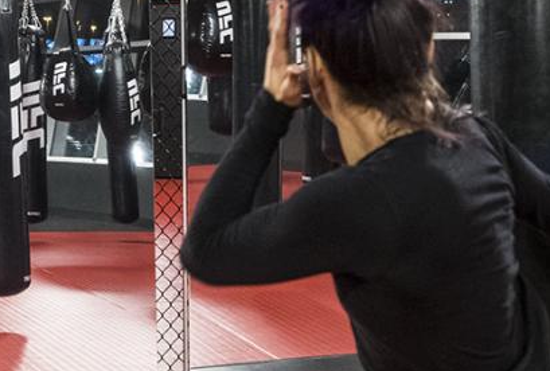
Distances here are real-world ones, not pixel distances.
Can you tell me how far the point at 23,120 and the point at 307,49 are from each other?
108 inches

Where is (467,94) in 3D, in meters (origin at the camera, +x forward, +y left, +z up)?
(5.31, -0.97, 0.46)

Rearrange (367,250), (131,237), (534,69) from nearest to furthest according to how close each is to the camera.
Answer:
(367,250) → (534,69) → (131,237)

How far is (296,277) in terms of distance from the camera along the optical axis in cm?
121

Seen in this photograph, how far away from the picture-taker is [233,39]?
3650 millimetres

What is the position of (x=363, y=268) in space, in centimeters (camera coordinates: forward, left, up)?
(120, -10, -10)

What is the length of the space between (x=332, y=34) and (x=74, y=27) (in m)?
4.10

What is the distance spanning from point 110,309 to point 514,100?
14.9 ft

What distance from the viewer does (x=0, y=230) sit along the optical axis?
12.7 feet

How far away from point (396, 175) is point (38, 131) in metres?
3.23

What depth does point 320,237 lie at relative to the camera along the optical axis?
1189mm

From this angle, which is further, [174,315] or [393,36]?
[174,315]

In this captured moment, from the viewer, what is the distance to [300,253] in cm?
120

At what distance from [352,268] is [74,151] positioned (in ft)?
16.5

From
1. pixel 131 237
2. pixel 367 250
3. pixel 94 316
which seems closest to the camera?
pixel 367 250

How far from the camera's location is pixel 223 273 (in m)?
1.24

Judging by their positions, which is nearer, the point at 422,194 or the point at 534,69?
the point at 422,194

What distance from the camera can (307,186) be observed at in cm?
120

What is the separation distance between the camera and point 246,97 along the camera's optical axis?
354cm

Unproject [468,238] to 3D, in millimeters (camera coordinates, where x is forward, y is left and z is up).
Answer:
(1228, -227, -62)

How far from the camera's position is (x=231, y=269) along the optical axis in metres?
1.23

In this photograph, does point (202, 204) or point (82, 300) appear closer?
point (202, 204)

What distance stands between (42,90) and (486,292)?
3.82 metres
